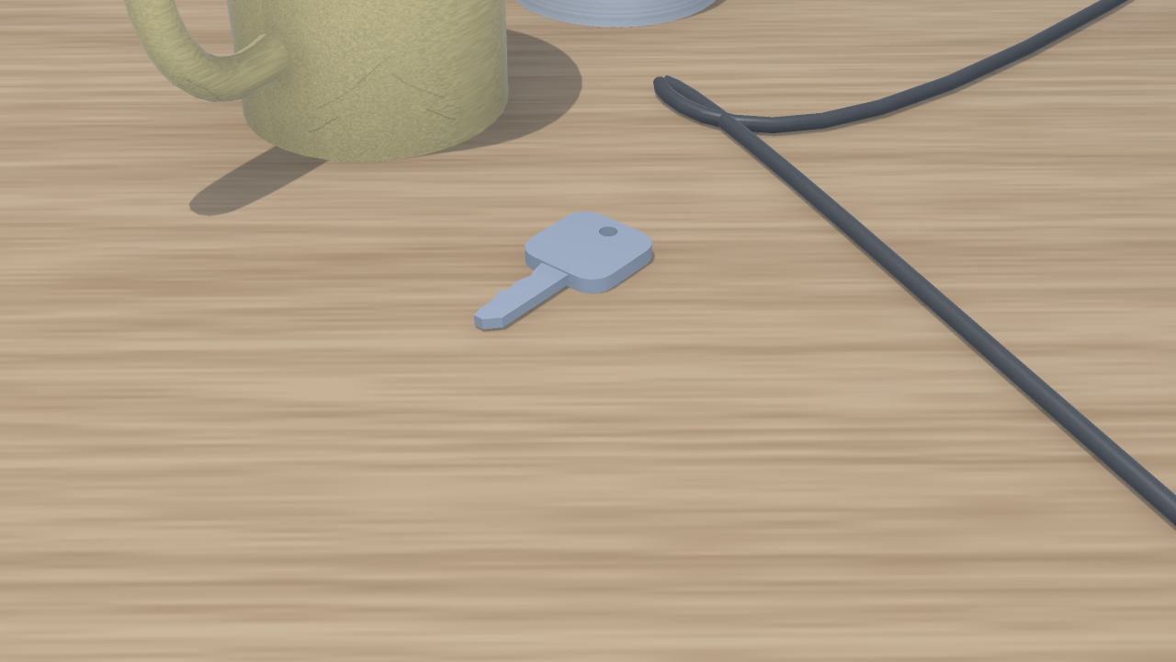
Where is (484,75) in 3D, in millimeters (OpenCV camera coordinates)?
(-25, -61, 361)

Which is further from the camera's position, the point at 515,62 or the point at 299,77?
the point at 515,62

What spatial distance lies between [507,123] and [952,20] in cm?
13.4

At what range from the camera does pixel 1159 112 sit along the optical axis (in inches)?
14.77

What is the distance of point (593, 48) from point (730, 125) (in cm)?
6.0

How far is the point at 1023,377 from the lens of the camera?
0.925 feet

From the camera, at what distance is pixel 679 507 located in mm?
258

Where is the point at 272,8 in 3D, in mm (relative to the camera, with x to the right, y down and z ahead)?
(-70, -72, 339)

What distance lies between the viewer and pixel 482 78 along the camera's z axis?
361 millimetres

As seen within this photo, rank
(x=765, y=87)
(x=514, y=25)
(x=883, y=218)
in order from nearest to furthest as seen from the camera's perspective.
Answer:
1. (x=883, y=218)
2. (x=765, y=87)
3. (x=514, y=25)

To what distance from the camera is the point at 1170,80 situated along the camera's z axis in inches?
15.34

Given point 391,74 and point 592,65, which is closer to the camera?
point 391,74

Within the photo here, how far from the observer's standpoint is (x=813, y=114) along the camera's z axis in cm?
36.6

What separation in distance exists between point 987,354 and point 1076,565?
5.5cm

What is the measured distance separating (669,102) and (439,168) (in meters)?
0.06

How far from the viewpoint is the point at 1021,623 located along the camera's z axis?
23.6 cm

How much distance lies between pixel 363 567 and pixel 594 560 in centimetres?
3.8

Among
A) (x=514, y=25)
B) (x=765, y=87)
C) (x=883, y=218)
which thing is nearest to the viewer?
(x=883, y=218)

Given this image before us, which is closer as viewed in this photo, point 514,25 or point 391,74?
point 391,74

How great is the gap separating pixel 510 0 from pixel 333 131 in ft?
0.33

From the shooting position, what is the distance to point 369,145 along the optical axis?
35.3cm

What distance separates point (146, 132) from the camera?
368 millimetres

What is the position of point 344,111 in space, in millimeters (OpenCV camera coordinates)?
(-56, -50, 348)
